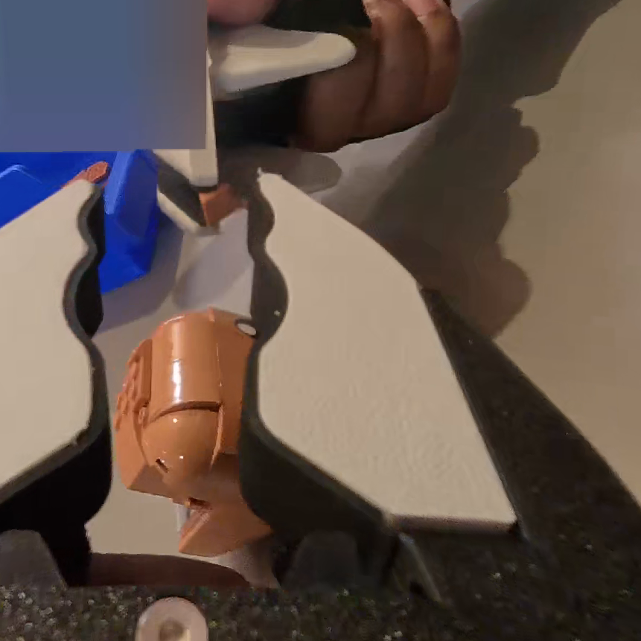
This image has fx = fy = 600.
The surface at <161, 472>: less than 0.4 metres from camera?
yes
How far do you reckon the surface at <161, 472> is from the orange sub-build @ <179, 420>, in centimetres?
1.6
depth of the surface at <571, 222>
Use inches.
8.9
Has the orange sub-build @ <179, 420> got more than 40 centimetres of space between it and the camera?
no
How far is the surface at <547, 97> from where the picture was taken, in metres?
0.263
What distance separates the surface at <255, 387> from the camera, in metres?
0.080
